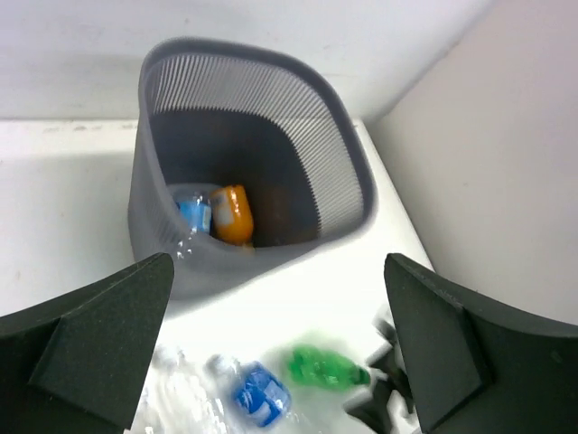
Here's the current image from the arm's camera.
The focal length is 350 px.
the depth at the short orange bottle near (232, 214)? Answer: 23.1 in
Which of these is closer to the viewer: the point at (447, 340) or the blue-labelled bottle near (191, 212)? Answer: the point at (447, 340)
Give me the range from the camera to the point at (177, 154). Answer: 20.9 in
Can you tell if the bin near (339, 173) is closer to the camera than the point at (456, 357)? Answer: no
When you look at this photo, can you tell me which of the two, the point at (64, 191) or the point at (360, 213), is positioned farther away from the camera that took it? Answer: the point at (64, 191)
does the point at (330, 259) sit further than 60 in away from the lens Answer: no
